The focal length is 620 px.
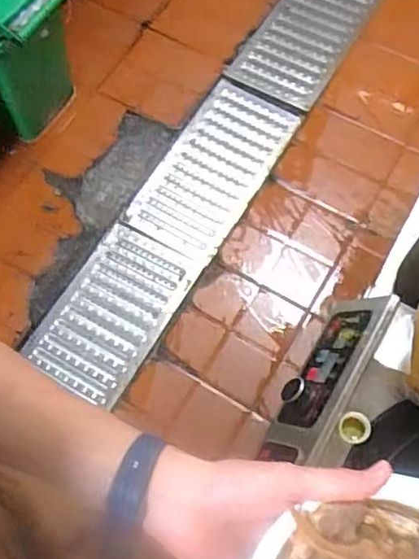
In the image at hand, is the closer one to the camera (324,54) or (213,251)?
(213,251)

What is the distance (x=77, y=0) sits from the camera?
6.849 feet

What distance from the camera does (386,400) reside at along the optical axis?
0.67 metres

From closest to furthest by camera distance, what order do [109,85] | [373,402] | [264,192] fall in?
[373,402] < [264,192] < [109,85]

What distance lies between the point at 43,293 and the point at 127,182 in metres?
0.42

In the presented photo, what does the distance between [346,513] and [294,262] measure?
1.38 m

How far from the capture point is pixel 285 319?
1.66 meters

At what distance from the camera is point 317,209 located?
179.3 centimetres

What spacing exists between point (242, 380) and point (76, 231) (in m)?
0.66

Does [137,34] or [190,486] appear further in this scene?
[137,34]

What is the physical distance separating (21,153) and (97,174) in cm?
23.4

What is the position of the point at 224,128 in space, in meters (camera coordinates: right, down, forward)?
(0.048, -0.480, 1.990)

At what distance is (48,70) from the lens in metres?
1.87

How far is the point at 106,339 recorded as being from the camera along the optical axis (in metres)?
1.68

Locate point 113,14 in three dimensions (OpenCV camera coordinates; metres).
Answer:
(-0.325, -0.896, 2.116)

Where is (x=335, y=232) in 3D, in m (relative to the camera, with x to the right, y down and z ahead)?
(0.352, -0.132, 1.759)

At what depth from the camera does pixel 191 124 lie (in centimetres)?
199.0

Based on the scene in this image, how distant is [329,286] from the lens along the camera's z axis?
1699 mm

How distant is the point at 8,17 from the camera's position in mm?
1505

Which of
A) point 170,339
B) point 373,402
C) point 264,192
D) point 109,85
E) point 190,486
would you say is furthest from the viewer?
point 109,85

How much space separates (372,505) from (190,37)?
1.96 m

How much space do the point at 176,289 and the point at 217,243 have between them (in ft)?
0.60

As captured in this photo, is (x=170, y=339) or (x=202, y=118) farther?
(x=202, y=118)
